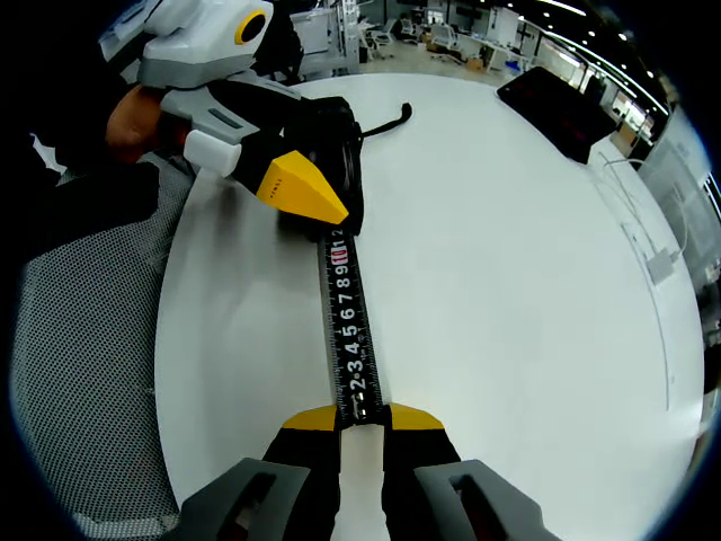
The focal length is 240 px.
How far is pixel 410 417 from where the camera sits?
88 mm

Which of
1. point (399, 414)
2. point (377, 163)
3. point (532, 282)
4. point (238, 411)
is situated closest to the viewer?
point (399, 414)

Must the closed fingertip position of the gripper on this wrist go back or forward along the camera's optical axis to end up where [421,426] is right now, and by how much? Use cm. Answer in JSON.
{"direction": "back", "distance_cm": 4.5}

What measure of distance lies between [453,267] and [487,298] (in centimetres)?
3.1

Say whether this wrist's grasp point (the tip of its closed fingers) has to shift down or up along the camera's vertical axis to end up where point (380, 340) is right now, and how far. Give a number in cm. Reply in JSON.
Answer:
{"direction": "up", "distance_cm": 2.9}

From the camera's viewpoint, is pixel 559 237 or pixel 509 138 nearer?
pixel 559 237

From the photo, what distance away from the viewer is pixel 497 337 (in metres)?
0.14

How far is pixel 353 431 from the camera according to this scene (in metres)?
0.12

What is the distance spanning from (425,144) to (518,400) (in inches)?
9.72

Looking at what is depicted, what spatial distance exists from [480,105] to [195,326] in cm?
47.2

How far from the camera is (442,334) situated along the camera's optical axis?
138 millimetres

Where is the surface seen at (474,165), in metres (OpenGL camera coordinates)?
(0.111, 0.121, -0.199)

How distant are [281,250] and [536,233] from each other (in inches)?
8.30

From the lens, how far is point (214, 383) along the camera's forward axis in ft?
0.42

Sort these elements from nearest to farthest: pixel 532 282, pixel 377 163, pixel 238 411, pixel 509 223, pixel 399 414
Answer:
1. pixel 399 414
2. pixel 238 411
3. pixel 532 282
4. pixel 509 223
5. pixel 377 163

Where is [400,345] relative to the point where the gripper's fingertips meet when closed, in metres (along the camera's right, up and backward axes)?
(0.018, 0.027, -0.011)

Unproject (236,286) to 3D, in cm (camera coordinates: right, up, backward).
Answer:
(-9.2, -0.1, -15.5)

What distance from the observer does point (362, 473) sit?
0.351 ft

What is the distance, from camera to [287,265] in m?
0.16

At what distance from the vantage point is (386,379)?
0.13 m

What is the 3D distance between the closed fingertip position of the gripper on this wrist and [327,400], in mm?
25

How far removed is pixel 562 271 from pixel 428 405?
156 mm

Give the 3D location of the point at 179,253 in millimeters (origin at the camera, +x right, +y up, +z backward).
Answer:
(-170, 30, -171)

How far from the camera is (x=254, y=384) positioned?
12.9 cm

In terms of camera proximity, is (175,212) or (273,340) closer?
(273,340)

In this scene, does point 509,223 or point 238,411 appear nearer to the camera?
point 238,411

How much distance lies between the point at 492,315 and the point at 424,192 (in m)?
0.11
